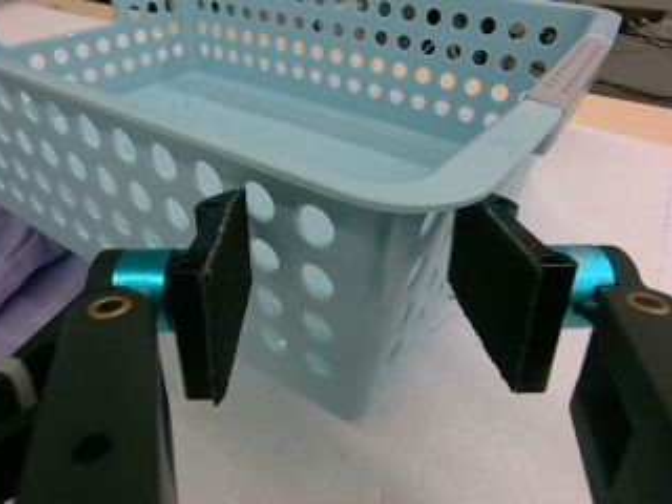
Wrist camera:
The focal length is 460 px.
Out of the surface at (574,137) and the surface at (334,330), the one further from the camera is the surface at (574,137).
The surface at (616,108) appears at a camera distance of thirteen inches.
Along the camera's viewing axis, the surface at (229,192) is four inches out.
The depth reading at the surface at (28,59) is ten inches.
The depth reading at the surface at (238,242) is four inches.
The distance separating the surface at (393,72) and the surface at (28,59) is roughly nine inches.
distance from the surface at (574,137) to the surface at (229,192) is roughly ten inches
